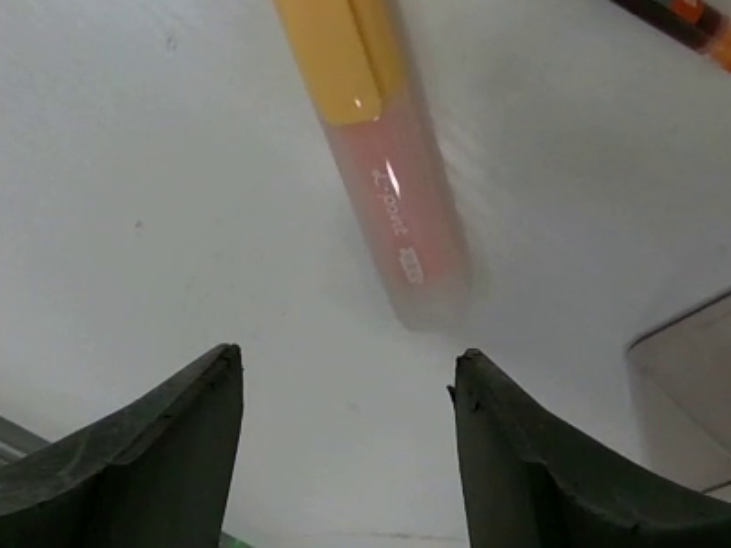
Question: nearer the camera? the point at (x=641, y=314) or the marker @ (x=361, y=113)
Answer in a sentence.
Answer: Between the point at (x=641, y=314) and the marker @ (x=361, y=113), the one more in the foreground is the marker @ (x=361, y=113).

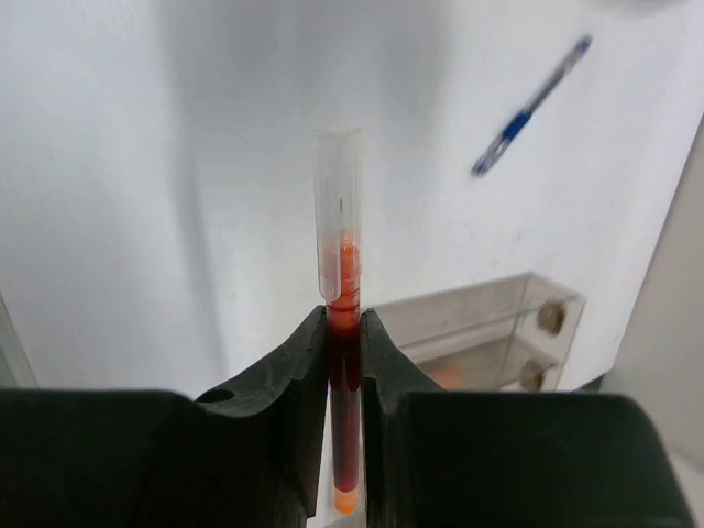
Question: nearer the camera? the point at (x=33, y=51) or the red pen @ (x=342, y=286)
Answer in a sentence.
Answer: Between the point at (x=33, y=51) and the red pen @ (x=342, y=286), the one more in the foreground is the red pen @ (x=342, y=286).

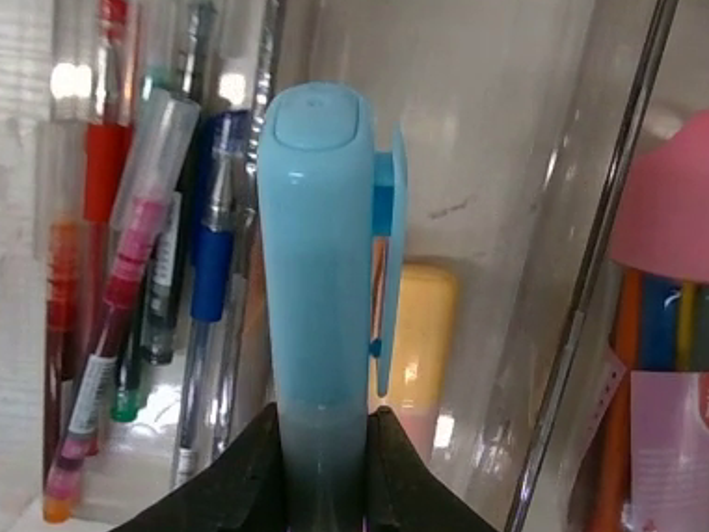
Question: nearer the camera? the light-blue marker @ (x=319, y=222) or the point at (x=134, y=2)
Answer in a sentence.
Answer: Between the light-blue marker @ (x=319, y=222) and the point at (x=134, y=2), the one more in the foreground is the light-blue marker @ (x=319, y=222).

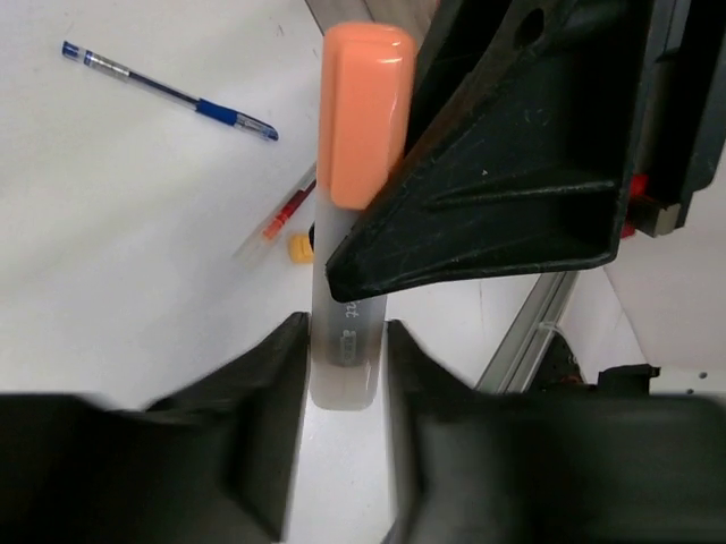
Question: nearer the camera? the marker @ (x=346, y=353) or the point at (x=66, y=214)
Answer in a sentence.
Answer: Between the marker @ (x=346, y=353) and the point at (x=66, y=214), the one more in the foreground is the marker @ (x=346, y=353).

